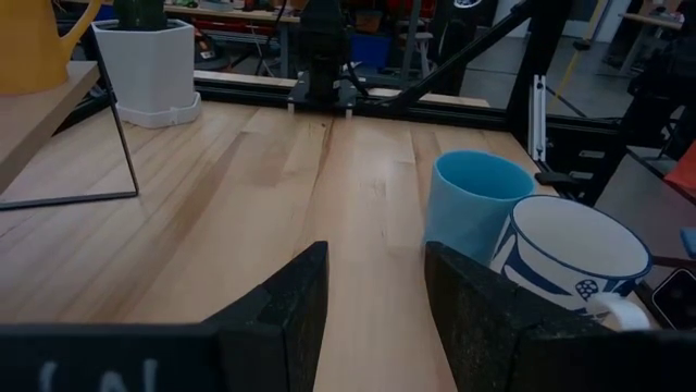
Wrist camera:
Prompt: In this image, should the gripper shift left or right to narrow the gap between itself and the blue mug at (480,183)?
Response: right

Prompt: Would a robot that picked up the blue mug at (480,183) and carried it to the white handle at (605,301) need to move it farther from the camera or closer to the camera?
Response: closer

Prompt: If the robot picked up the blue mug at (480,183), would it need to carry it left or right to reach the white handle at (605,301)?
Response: right

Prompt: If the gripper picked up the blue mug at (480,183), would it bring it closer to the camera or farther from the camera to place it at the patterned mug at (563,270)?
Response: closer

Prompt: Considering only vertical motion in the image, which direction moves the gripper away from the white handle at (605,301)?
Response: up

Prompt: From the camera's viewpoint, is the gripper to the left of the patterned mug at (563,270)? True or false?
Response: True

